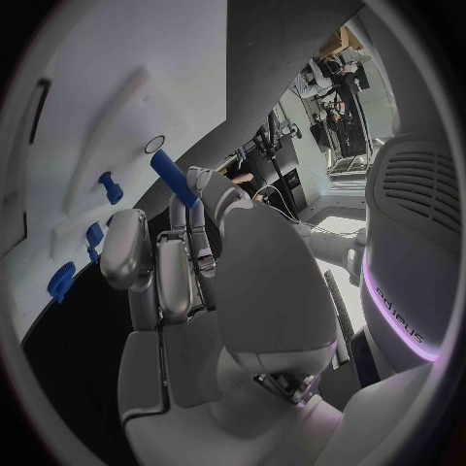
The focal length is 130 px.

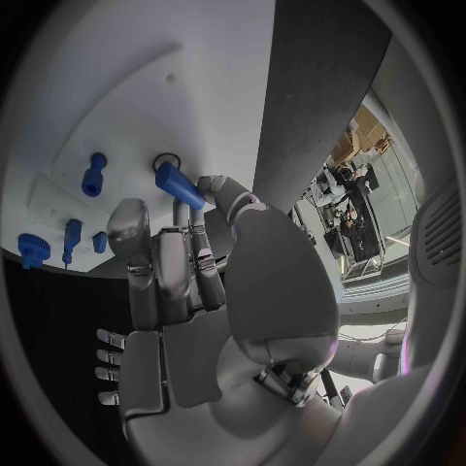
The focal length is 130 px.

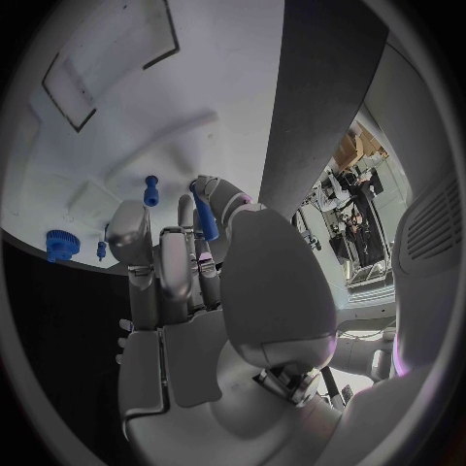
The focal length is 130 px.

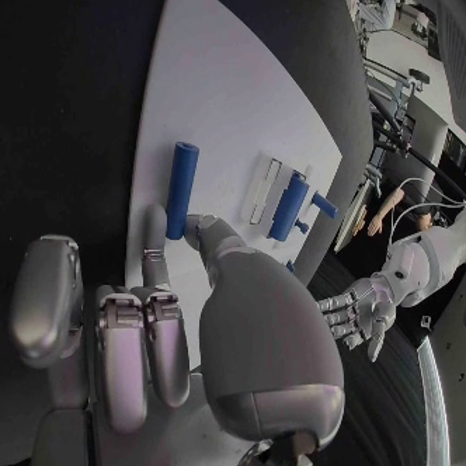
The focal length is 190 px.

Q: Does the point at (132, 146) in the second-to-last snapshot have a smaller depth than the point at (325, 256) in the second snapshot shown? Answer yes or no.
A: Yes.
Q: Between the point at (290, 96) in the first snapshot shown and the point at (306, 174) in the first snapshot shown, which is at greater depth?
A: The point at (306, 174) in the first snapshot shown.
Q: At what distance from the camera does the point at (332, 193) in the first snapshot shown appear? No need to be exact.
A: 2.6 m.
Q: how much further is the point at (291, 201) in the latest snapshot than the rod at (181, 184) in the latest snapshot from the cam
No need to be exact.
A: 0.1 m.
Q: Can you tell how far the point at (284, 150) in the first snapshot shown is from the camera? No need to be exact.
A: 1.3 m.
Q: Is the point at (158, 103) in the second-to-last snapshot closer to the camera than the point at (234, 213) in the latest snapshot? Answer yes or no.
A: Yes.
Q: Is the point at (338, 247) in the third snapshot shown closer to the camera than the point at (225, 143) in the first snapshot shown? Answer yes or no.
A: No.
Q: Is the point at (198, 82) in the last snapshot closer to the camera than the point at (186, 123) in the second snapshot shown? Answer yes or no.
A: No.
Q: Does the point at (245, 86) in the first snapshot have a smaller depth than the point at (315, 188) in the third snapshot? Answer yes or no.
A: Yes.
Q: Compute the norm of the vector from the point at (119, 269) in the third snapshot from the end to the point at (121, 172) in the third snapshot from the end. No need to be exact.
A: 0.3 m.
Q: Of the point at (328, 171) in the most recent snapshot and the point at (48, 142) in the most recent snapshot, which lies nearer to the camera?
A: The point at (48, 142) in the most recent snapshot.
